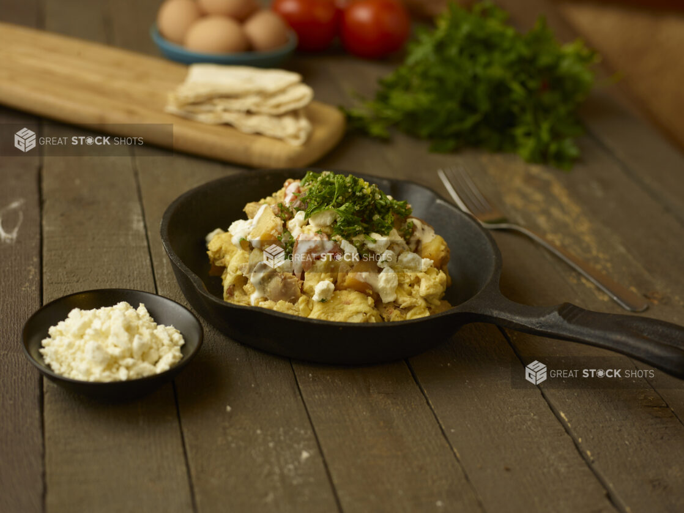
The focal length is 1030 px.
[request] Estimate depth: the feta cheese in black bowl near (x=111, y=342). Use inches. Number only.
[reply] 21.6
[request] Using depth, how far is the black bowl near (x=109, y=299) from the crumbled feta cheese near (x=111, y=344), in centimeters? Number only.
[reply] 6.0
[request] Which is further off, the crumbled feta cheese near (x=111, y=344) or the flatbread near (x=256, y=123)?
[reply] flatbread
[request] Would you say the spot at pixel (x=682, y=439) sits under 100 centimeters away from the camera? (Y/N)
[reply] Y
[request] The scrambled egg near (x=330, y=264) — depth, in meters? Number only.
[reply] 0.607
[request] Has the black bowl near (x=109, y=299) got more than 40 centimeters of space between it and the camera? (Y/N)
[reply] Y
